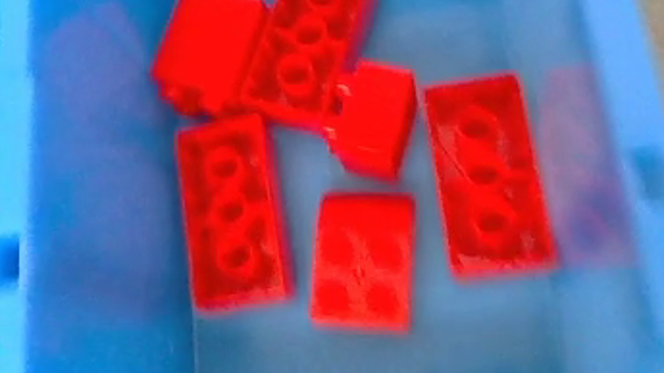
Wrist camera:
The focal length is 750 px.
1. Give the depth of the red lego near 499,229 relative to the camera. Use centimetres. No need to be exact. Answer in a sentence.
The camera is separated from the red lego near 499,229 by 24 cm.
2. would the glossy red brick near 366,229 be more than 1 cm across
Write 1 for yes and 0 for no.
1
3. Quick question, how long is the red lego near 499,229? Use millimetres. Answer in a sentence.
End to end, the red lego near 499,229 spans about 63 mm.
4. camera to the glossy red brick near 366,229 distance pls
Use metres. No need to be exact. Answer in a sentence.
Relative to the camera, the glossy red brick near 366,229 sits at a depth of 0.25 m.
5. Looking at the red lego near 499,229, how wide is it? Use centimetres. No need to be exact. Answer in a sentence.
The true width of the red lego near 499,229 is 3 cm.
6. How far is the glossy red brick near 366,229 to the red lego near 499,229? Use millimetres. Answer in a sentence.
The distance of the glossy red brick near 366,229 from the red lego near 499,229 is about 42 mm.
